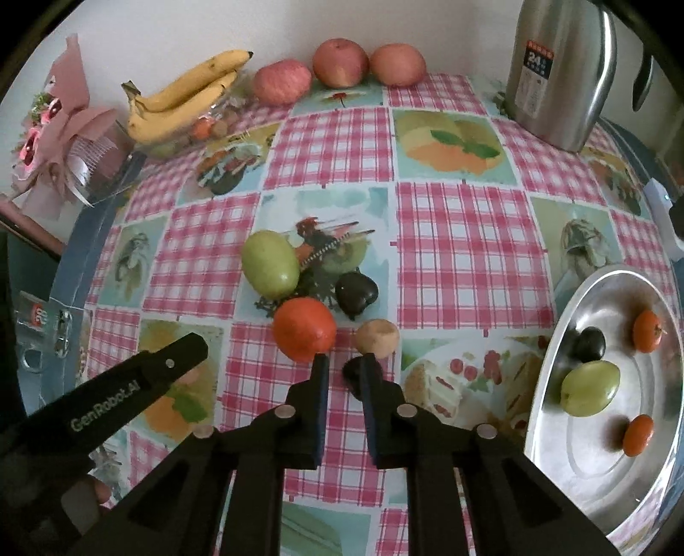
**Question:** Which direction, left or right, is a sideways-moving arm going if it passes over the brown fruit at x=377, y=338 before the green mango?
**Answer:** left

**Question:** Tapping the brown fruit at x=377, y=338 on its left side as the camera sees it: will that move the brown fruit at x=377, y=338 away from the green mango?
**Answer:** yes

